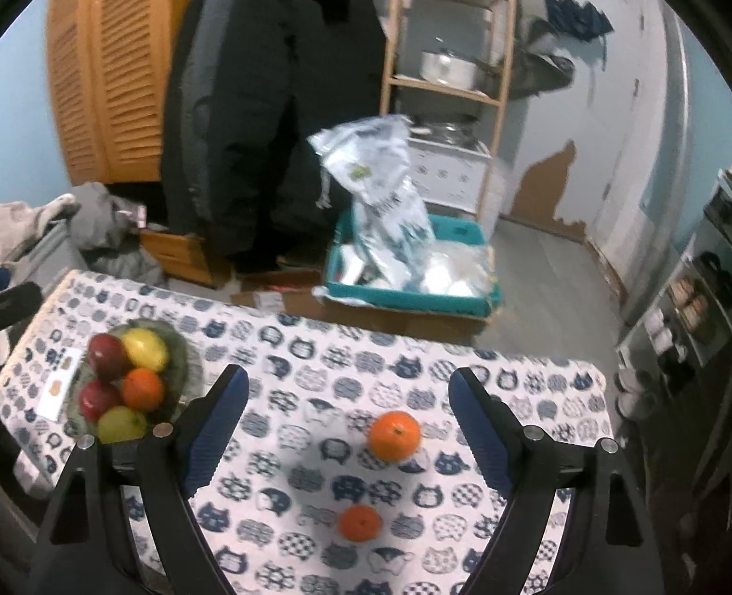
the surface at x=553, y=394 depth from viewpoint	38.0 cm
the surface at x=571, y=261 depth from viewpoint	134.0 cm
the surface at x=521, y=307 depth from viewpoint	106.9 cm
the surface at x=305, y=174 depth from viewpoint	58.8 cm
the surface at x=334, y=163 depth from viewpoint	48.7 cm
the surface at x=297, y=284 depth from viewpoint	86.4 cm
